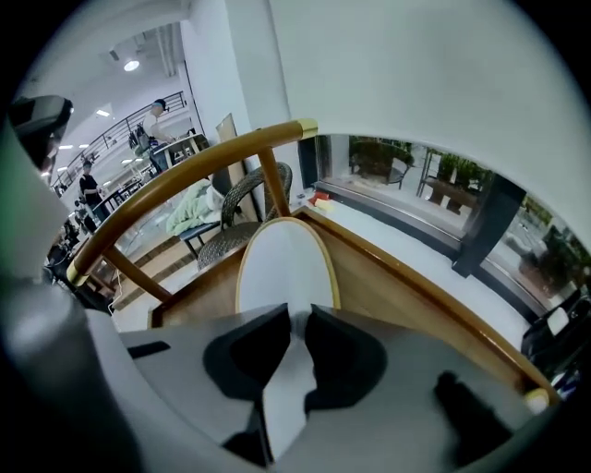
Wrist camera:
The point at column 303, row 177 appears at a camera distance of 86 centimeters.
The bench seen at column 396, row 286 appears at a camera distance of 12 centimeters.
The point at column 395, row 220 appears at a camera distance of 55 centimeters.
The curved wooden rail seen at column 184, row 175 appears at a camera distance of 11 centimeters.
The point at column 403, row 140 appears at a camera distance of 30 centimeters.
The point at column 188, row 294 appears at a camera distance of 16 centimeters.
